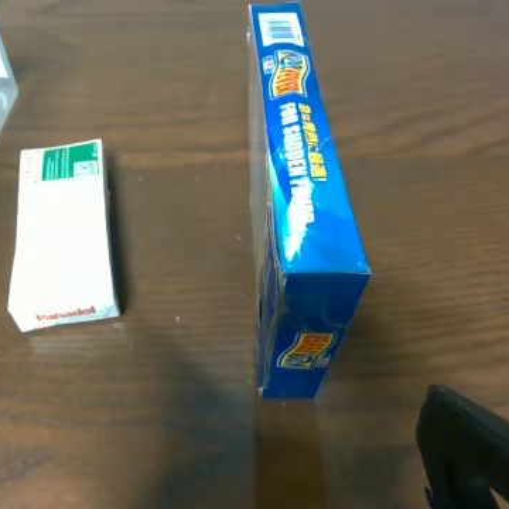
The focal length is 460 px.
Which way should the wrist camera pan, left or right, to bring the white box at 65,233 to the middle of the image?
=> Left
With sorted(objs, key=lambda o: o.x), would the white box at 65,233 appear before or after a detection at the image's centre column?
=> Before
